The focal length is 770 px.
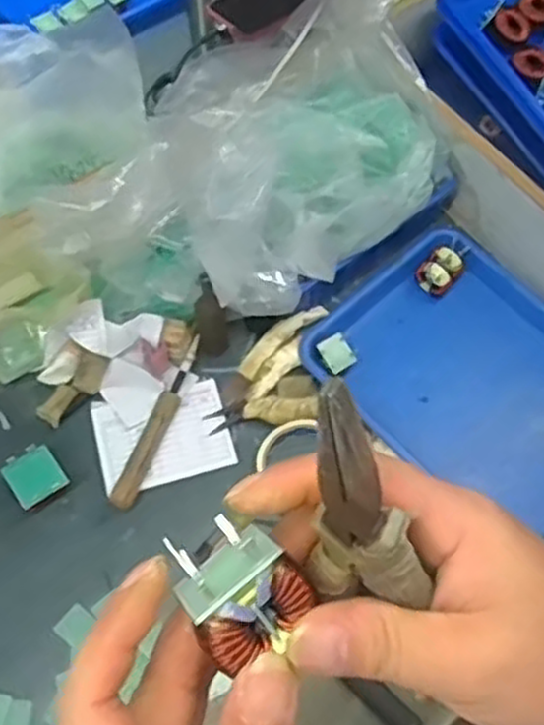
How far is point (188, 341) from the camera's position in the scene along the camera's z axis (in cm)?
80.8

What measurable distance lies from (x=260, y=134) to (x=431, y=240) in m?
0.237

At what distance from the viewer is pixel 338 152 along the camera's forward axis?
2.569 ft

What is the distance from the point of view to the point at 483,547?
0.261 meters

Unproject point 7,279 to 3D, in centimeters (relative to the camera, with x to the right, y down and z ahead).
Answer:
(-27.8, -8.8, 82.2)

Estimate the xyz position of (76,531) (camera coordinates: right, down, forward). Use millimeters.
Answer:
(-191, 166, 767)

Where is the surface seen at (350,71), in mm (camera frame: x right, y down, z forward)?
(83, -307, 796)

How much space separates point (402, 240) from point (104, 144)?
35.2cm

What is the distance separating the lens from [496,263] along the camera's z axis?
870 millimetres

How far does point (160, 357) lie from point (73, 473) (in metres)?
0.145

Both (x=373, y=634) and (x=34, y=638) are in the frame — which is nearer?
(x=373, y=634)

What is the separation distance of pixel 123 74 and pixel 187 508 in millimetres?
452

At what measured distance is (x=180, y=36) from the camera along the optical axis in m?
1.083

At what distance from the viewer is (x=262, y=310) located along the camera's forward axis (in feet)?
2.473

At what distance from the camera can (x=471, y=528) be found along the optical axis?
10.38 inches

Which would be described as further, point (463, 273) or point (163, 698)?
point (463, 273)

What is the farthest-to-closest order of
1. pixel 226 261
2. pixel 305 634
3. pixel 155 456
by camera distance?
pixel 155 456 > pixel 226 261 > pixel 305 634

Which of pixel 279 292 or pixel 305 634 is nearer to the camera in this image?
pixel 305 634

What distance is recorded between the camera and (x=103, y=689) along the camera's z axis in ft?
0.799

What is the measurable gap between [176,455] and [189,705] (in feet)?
1.736

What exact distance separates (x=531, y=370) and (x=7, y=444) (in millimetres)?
562

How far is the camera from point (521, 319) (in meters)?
0.851

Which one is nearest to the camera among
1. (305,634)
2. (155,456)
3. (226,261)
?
(305,634)
